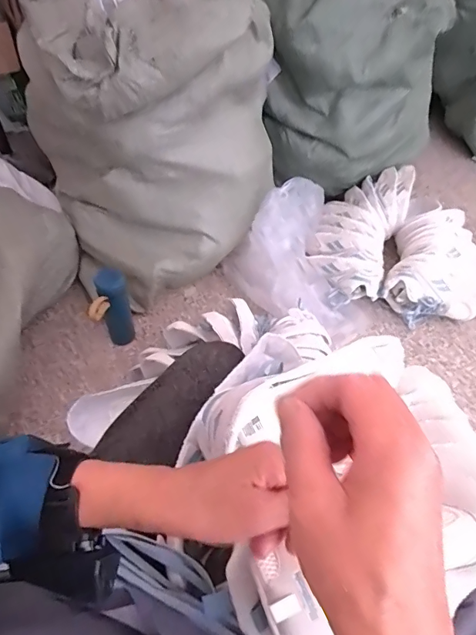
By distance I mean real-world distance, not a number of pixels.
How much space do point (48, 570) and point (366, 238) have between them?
3.534ft

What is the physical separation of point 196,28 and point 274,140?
0.492m

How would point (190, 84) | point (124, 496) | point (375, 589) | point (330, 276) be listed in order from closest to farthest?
point (375, 589) < point (124, 496) < point (190, 84) < point (330, 276)

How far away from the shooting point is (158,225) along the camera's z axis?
1.068 metres

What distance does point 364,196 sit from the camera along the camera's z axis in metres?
1.288

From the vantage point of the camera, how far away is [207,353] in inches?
20.30

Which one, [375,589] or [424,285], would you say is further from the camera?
[424,285]

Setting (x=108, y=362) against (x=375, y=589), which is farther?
(x=108, y=362)

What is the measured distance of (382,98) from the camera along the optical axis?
3.629 ft

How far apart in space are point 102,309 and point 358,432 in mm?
815

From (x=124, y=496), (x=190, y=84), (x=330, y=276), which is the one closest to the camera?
(x=124, y=496)

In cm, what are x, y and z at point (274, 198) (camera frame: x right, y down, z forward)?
(8.9, -29.5, 108.8)

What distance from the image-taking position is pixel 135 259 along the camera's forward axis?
1136 mm

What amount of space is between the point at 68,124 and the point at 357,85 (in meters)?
0.717

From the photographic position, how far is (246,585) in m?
0.360

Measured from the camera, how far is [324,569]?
17.1 cm

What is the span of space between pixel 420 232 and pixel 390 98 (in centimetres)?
34.5

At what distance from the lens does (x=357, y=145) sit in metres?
1.167

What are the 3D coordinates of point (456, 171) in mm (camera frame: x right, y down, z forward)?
(782, -524, 1599)

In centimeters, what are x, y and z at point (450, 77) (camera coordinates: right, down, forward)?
(74.4, -84.1, 156.8)

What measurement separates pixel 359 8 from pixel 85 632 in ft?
3.804

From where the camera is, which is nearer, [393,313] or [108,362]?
[108,362]

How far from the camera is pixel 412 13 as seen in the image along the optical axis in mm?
1003
